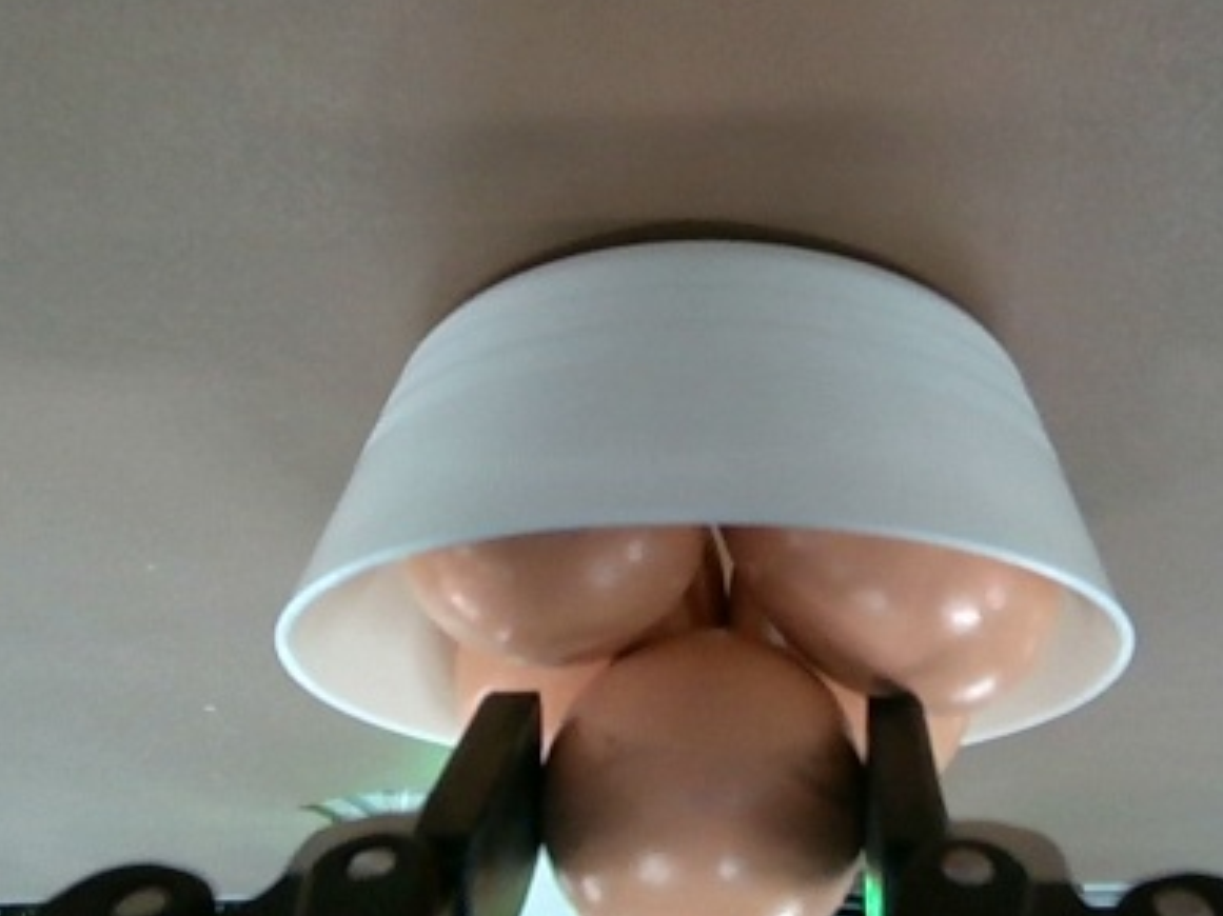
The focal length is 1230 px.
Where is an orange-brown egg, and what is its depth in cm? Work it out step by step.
Location: (930, 620)
Opposite edges: (736, 578), (1036, 653)
Size in the image = sqrt((1036 - 736)^2 + (653 - 578)^2) = 309 px
Actual size ≈ 3.9 cm
Distance from the camera = focal length * actual size / size in the image = 1230 * 3.9 / 309 = 15.5 cm
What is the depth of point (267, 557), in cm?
25.0
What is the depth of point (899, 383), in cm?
14.2
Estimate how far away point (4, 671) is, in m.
0.31
